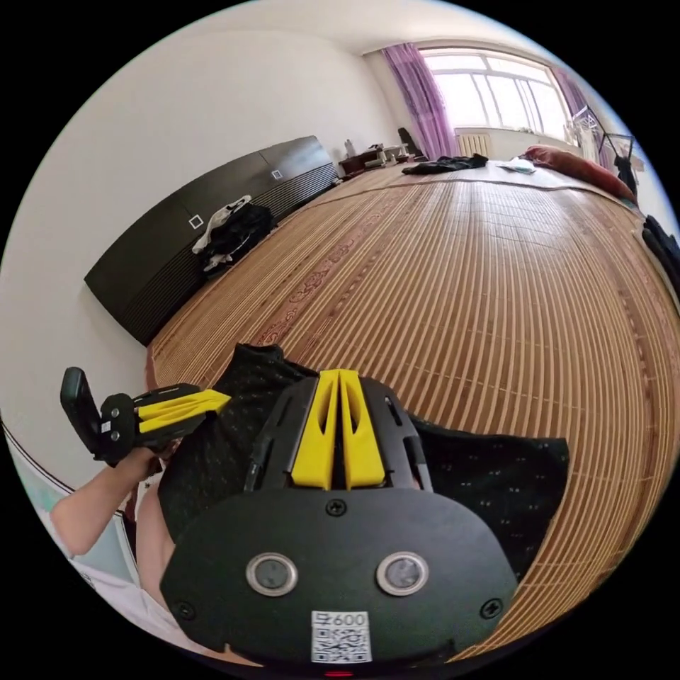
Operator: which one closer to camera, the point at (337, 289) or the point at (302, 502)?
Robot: the point at (302, 502)
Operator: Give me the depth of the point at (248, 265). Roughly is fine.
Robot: 69 centimetres
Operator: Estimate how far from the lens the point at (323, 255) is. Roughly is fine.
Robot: 46 centimetres
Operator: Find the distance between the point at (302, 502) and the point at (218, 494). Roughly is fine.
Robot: 22 centimetres
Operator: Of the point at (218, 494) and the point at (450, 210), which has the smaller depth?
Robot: the point at (218, 494)
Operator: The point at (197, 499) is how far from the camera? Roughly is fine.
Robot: 17 centimetres
